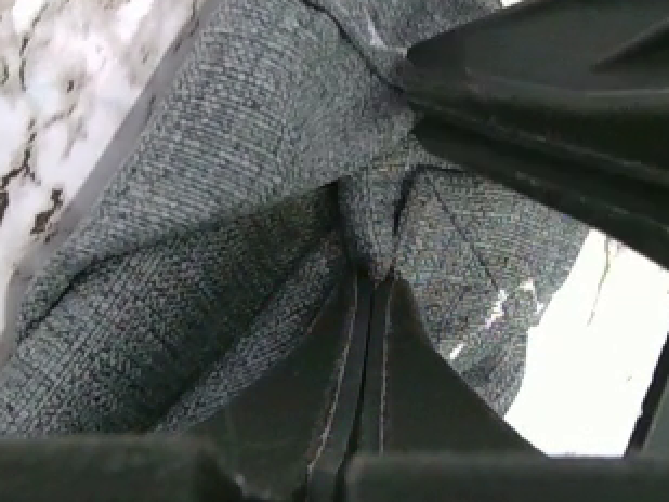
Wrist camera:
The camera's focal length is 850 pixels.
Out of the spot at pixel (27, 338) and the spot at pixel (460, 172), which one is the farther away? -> The spot at pixel (460, 172)
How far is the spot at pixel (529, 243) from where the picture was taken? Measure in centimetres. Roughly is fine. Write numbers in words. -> Fifteen centimetres
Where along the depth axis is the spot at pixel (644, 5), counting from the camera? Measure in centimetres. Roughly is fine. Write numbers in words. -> Twelve centimetres
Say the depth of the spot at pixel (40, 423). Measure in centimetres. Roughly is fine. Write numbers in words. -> Twelve centimetres
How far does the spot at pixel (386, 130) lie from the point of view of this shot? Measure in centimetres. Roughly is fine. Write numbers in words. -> Thirteen centimetres
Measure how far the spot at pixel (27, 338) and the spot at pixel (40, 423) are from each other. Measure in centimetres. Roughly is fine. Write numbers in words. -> One centimetre
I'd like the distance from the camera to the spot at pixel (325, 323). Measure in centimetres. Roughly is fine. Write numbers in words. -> Twelve centimetres
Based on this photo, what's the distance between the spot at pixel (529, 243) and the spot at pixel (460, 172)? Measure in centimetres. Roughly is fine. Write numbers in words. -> Two centimetres
